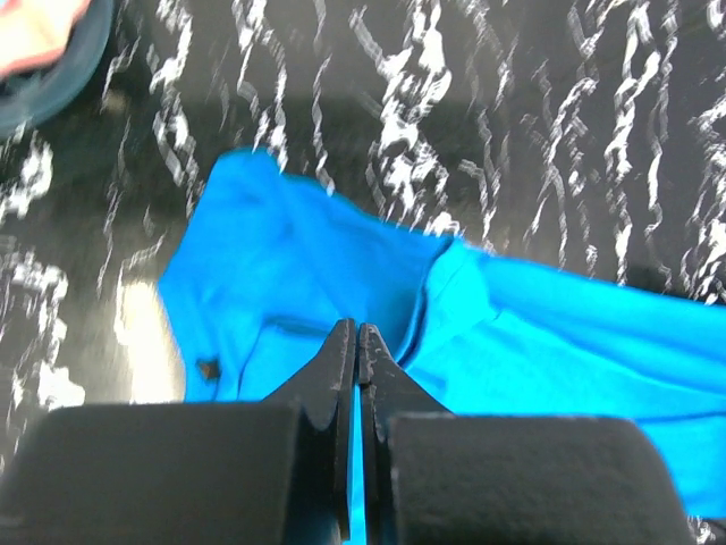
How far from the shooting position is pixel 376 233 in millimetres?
346

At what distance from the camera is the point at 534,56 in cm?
36.7

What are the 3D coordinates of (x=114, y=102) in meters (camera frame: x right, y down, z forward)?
(-0.164, -0.114, 0.287)

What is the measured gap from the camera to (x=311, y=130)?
32.4 centimetres

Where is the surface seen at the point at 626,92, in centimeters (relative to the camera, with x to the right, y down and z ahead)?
(23.8, -16.7, 39.7)

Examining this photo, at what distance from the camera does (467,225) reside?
36.9 centimetres

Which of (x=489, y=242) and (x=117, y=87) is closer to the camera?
(x=117, y=87)

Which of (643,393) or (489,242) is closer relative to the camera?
(489,242)

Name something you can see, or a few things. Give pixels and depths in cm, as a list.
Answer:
- blue t-shirt [284,261]: 32.6 cm

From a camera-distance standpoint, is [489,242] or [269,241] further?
[489,242]

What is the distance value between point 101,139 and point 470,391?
0.338m

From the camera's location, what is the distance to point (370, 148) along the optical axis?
0.338 meters

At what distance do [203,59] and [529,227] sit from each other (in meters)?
0.288

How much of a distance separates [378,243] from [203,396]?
0.568 ft

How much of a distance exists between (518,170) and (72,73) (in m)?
0.319

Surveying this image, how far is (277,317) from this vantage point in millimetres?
330

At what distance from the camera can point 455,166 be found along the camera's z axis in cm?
35.9

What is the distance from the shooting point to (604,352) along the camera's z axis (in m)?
0.413
